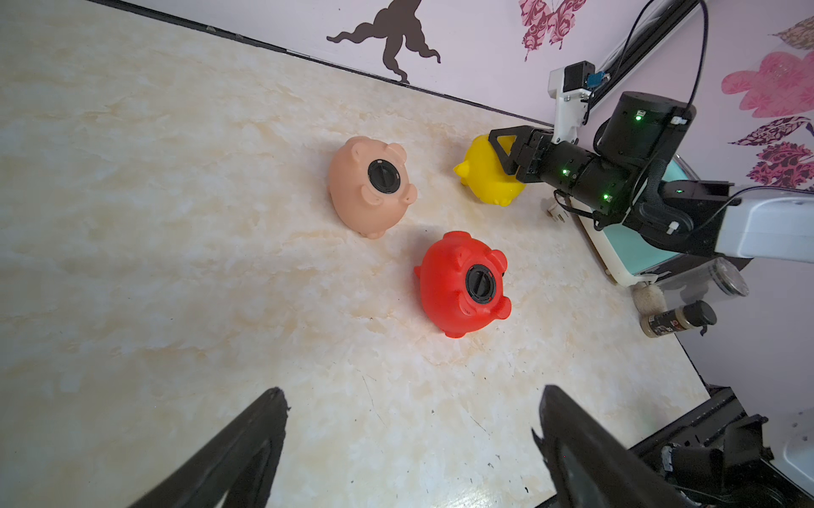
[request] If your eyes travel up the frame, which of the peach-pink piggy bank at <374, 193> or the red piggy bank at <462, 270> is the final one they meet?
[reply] The peach-pink piggy bank
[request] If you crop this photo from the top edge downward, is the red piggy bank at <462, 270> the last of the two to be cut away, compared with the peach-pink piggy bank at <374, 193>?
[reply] Yes
